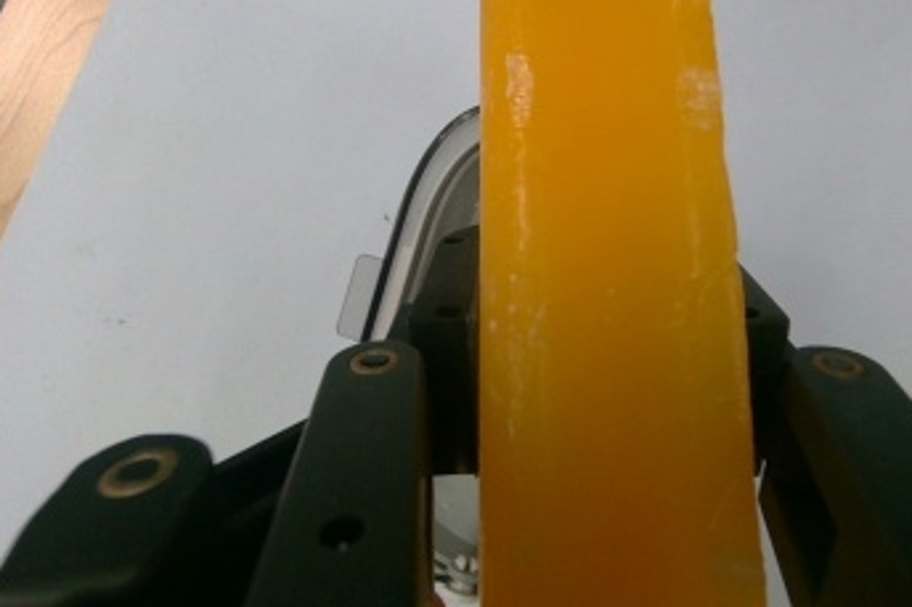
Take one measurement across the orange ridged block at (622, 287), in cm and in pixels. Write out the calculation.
Real size: about 3.3 cm
Edges: (479, 291), (737, 285)
Size in the image = sqrt((737 - 479)^2 + (291 - 285)^2) = 258 px
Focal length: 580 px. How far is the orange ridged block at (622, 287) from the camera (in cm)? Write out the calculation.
Distance from the camera = focal length * real size / size in the image = 580 * 3.3 / 258 = 7.4 cm
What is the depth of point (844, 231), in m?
0.196
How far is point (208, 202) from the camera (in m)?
0.209
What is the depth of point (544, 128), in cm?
7.7
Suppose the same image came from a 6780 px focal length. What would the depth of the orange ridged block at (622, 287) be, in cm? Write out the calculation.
Distance from the camera = focal length * real size / size in the image = 6780 * 3.3 / 258 = 86.7 cm
